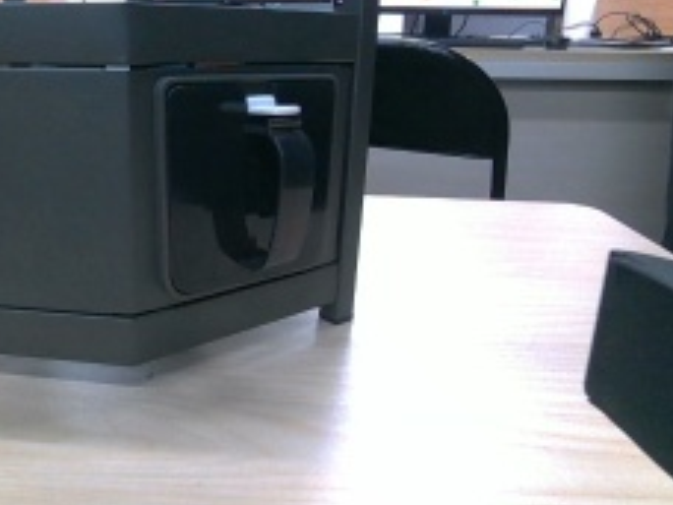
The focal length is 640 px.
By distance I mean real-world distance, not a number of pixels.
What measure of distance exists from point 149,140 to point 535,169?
1.612 metres

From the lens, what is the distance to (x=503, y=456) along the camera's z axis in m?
0.205

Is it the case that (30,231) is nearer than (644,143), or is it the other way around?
(30,231)

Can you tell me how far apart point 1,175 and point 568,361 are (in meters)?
0.225

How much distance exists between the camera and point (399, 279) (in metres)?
0.362

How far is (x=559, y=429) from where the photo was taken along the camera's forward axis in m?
0.222

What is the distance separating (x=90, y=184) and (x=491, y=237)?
0.314 m

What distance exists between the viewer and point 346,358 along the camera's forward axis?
26.0 centimetres

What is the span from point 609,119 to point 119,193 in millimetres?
1647

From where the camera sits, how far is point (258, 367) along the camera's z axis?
0.249 metres

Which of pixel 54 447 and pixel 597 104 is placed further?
pixel 597 104

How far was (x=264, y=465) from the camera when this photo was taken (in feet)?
0.617

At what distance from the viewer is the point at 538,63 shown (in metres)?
1.621

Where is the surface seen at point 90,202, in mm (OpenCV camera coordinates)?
(-79, -16, 196)

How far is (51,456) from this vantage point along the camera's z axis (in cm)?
18.2

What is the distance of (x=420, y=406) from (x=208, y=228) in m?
0.095

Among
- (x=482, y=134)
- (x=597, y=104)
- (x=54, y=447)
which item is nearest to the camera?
(x=54, y=447)

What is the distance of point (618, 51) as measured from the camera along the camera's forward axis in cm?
163.3

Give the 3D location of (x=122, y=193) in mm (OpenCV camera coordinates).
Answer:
(-68, -19, 195)

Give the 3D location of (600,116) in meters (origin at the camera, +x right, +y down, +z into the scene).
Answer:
(0.618, -0.327, 1.652)

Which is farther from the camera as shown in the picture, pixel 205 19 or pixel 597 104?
pixel 597 104

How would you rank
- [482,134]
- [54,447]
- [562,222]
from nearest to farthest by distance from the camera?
[54,447]
[562,222]
[482,134]

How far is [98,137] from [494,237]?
0.318 m
